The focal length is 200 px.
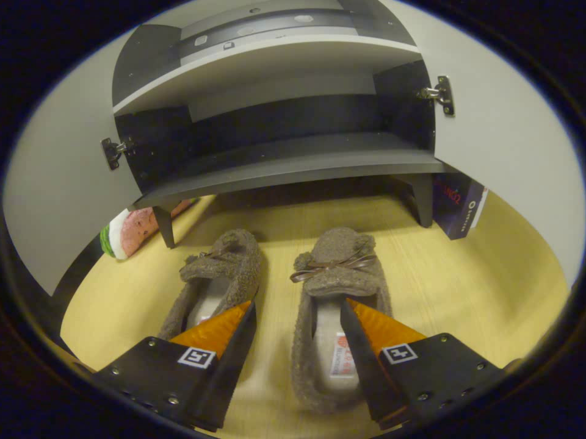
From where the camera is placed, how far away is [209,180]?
23.8cm

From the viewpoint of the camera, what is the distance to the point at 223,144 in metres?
0.463

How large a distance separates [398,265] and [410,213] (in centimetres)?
13.0

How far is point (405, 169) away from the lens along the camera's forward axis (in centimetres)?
19.4

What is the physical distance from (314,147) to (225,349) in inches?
12.28

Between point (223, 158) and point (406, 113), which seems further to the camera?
point (223, 158)

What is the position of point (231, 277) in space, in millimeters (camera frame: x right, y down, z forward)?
(-58, 62, 171)

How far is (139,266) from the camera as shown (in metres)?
0.289

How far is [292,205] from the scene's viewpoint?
1.221ft

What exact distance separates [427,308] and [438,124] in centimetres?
24.0

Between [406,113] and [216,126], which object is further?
[216,126]

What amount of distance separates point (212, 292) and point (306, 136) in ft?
1.298

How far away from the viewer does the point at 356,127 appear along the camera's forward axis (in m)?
0.412

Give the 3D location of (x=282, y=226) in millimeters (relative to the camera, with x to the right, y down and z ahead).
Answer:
(-18, 13, 320)

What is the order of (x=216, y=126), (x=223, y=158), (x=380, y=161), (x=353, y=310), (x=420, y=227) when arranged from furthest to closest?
(x=216, y=126) > (x=223, y=158) > (x=420, y=227) > (x=380, y=161) > (x=353, y=310)

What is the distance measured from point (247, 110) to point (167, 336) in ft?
1.668

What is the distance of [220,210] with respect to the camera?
409mm

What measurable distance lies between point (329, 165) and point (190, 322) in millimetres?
242

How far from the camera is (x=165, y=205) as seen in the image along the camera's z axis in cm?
28.0

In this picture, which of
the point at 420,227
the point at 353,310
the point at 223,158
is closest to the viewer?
the point at 353,310

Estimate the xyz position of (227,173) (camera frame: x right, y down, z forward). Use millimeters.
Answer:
(-88, -71, 246)

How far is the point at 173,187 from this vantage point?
248 millimetres

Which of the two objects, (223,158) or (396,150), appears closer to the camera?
(396,150)
